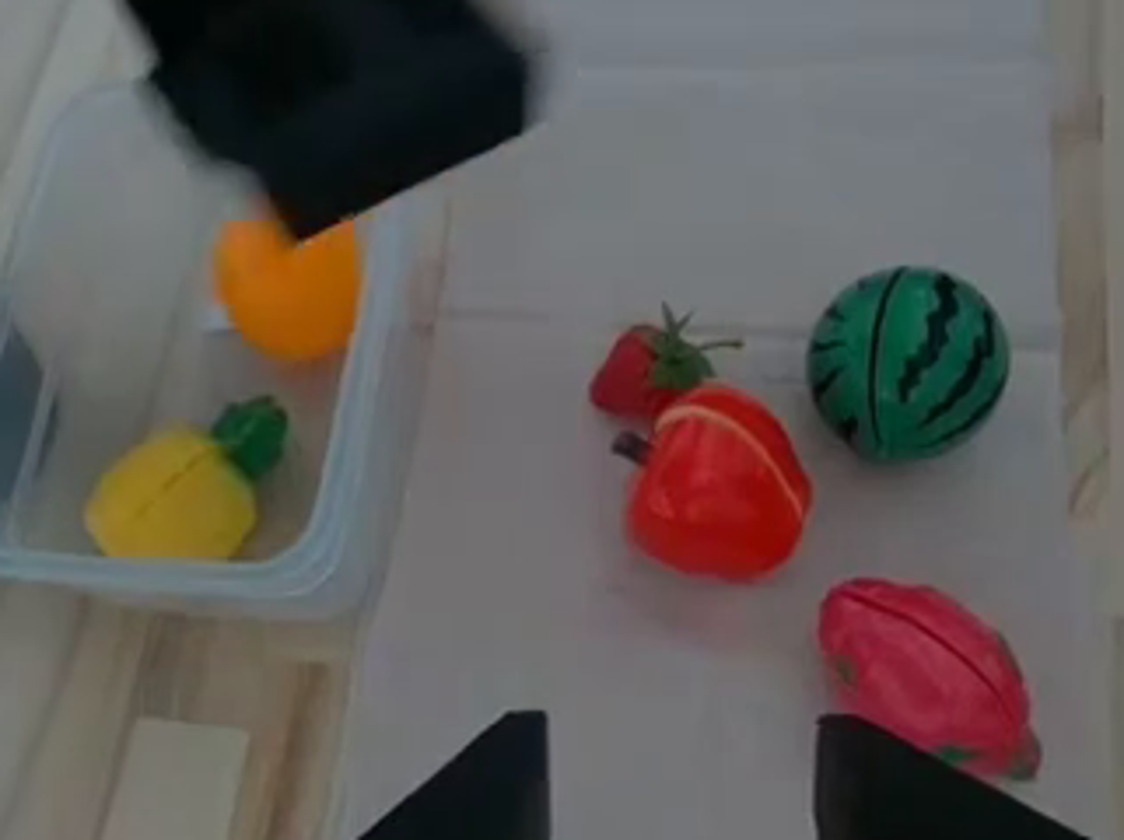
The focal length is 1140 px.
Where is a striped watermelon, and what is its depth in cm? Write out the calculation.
Position in the image: (908, 358)
Edges: (835, 433), (977, 292)
Apparent span = sqrt((977 - 835)^2 + (433 - 292)^2) = 200 px
Actual span: about 6.0 cm
Depth = focal length * actual span / apparent span = 1140 * 6.0 / 200 = 34.2 cm
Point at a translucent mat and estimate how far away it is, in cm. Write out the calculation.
Position in the image: (681, 747)
Edges: (411, 479), (1062, 479)
Apparent span = 1062 - 411 = 651 px
Actual span: about 22.7 cm
Depth = focal length * actual span / apparent span = 1140 * 22.7 / 651 = 39.8 cm
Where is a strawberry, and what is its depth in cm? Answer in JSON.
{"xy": [653, 369], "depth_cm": 38.4}
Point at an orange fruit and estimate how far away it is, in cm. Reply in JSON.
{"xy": [288, 285], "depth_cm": 38.6}
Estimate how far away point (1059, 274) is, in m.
0.41
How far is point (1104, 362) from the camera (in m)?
0.40
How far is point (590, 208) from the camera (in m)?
0.44
